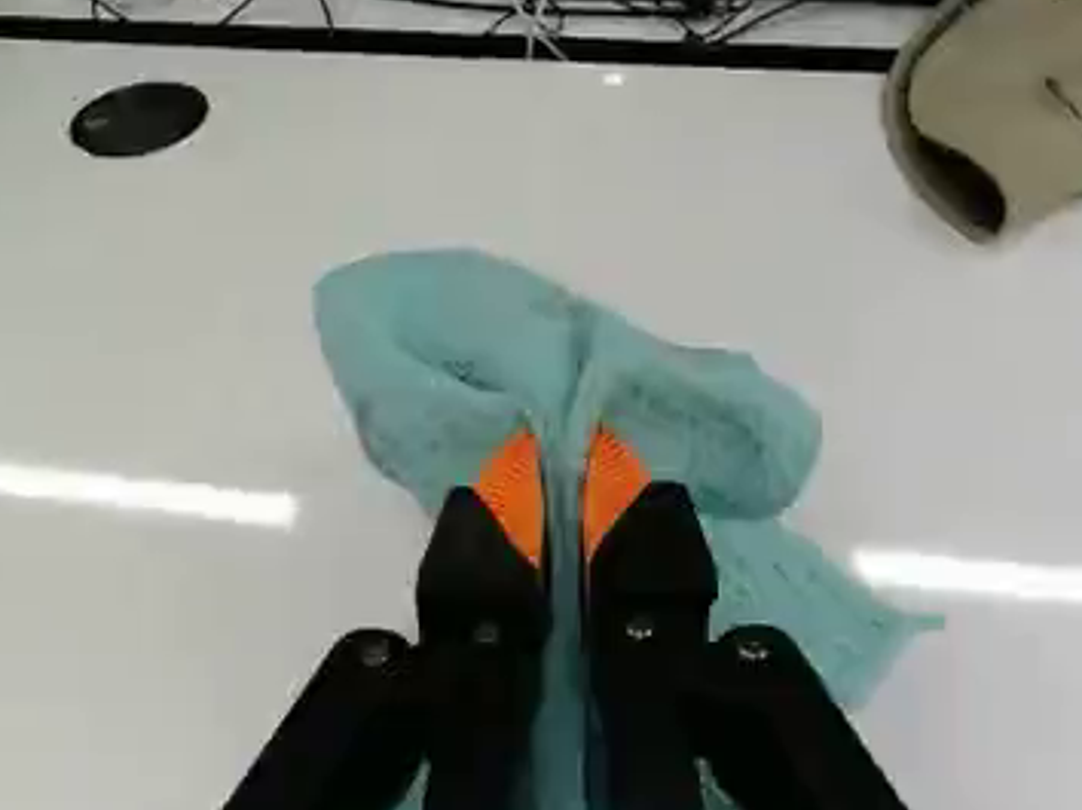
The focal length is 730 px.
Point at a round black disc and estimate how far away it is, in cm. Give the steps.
Position in the image: (132, 120)
Opposite edges: (70, 126), (207, 111)
Size in pixels = sqrt((207 - 70)^2 + (126 - 111)^2) = 138 px
Physical size: about 9.1 cm
Distance = focal length * physical size / size in pixels = 730 * 9.1 / 138 = 48.1 cm
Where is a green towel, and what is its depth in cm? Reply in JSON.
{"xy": [450, 343], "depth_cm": 19.5}
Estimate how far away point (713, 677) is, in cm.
12.0
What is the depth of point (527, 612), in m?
0.126
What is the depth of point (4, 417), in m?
0.346
